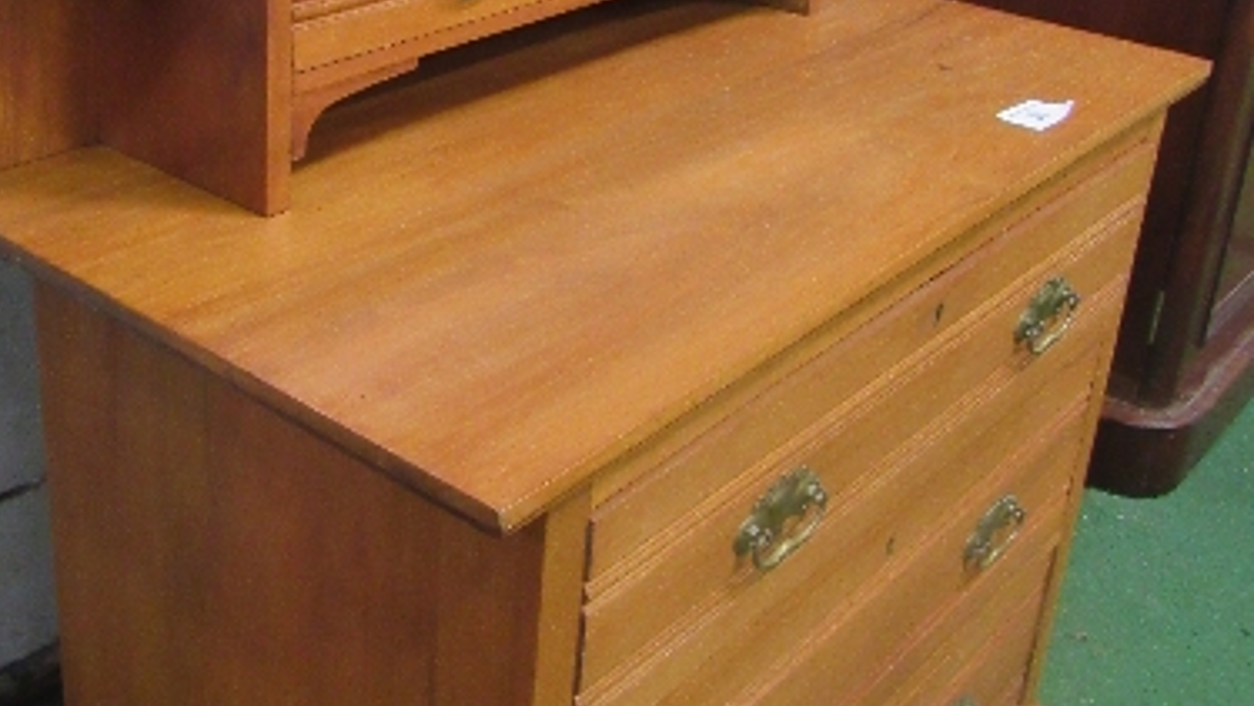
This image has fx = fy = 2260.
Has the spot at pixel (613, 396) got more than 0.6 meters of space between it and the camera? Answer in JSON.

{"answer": true}

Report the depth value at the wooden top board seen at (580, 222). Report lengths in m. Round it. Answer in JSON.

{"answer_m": 1.7}

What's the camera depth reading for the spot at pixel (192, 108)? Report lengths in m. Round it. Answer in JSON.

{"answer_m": 1.7}

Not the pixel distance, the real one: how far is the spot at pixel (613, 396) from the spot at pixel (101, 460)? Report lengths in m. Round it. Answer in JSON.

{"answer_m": 0.5}

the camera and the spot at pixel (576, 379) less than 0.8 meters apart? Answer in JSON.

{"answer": false}

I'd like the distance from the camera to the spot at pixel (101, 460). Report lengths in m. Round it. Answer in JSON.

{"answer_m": 1.8}

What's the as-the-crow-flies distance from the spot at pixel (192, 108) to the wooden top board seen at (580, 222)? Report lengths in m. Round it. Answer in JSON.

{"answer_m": 0.3}

